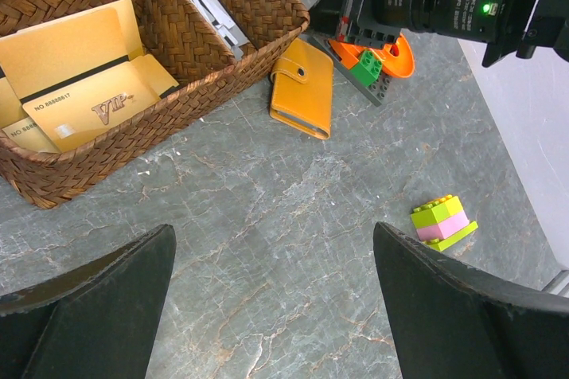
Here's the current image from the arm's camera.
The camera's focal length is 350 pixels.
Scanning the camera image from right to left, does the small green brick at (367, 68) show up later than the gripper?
no

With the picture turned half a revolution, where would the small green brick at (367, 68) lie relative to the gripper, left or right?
left

